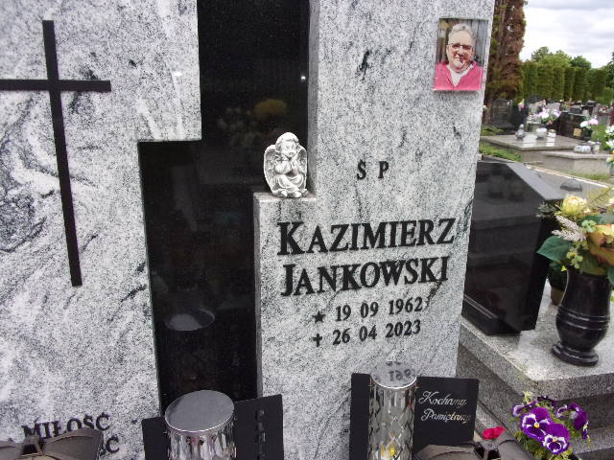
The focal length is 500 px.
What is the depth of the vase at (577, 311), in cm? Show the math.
Opposite edges: (593, 274), (571, 364)
Actual size ≈ 27.7 cm
Size in the image = √((593 − 571)² + (364 − 274)²) = 93 px
Distance from the camera = focal length × actual size ÷ size in the image = 500 × 27.7 ÷ 93 = 148.9 cm
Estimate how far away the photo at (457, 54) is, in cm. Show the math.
Opposite edges: (460, 18), (460, 91)
Actual size ≈ 12.3 cm
Size in the image = 91 − 18 = 73 px
Distance from the camera = focal length × actual size ÷ size in the image = 500 × 12.3 ÷ 73 = 84.2 cm
